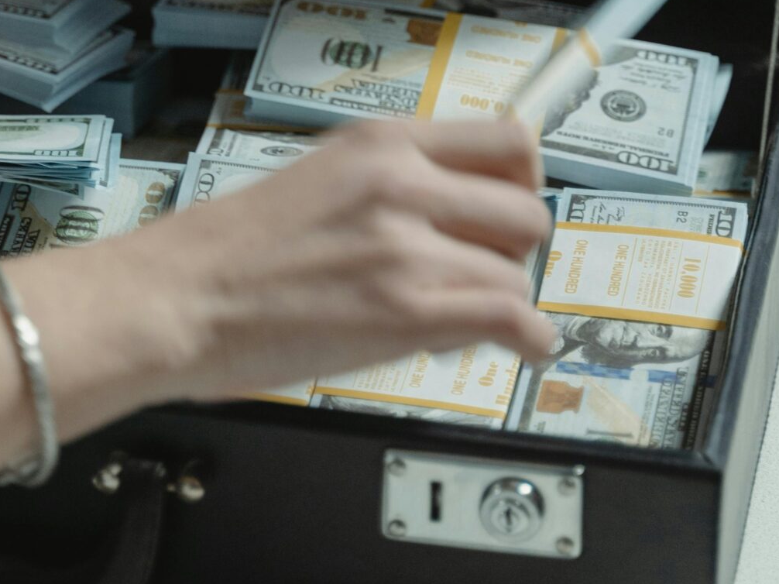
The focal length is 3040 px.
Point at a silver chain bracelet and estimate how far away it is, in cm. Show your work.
Location: (30, 376)
Opposite edges: (1, 265), (44, 481)
Span in pixels = √((44 - 1)² + (481 - 265)²) = 220 px
Physical span ≈ 5.8 cm
Depth = focal length × physical span / span in pixels = 3040 × 5.8 / 220 = 80.1 cm
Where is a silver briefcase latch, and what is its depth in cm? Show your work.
Location: (482, 505)
Opposite edges: (381, 491), (581, 517)
Span in pixels = √((581 - 381)² + (517 - 491)²) = 202 px
Physical span ≈ 5.7 cm
Depth = focal length × physical span / span in pixels = 3040 × 5.7 / 202 = 85.8 cm
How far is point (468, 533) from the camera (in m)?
0.865
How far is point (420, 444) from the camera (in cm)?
85.7
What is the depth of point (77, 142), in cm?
103.0
